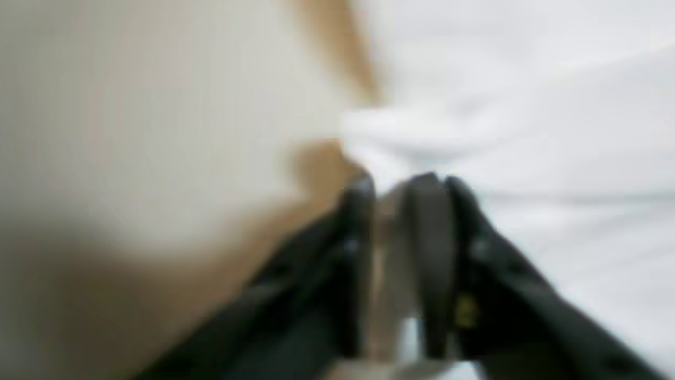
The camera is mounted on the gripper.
Of the point at x=267, y=140 and the point at x=613, y=228, the more remote from the camera is the point at x=267, y=140.
Relative to the camera, the point at x=523, y=199 sits at a depth of 13 centimeters.
The estimated depth of the point at x=388, y=79 from the camera is 14 centimeters.
In this image, the depth of the point at x=135, y=222 is roughly 20 centimeters.
The camera's distance to the point at x=286, y=179 comes out to 17 centimeters.
Along the camera's viewing axis, the point at x=225, y=259 is 19 centimeters out.
Straight-line distance, the point at x=613, y=228 to the point at x=225, y=259: 15 centimeters.
A straight line from the point at x=135, y=222 to the point at x=523, y=199 would be 16 centimeters long.
